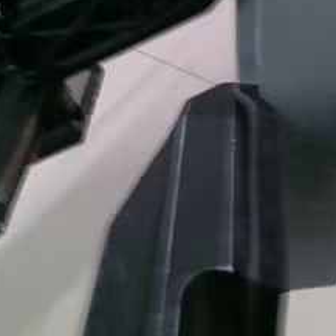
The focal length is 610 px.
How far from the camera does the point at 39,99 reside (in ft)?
0.483

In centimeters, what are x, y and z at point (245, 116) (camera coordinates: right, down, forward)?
(1.1, -0.7, 8.3)

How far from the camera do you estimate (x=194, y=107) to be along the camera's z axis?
0.283 feet

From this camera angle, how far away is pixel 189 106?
0.288ft

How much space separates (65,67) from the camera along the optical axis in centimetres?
14.6

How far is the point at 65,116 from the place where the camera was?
158 mm

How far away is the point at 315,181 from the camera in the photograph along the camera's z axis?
0.316 feet

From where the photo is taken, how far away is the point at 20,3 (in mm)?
138

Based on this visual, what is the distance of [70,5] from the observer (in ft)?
0.438

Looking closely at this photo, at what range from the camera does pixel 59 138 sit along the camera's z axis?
162mm
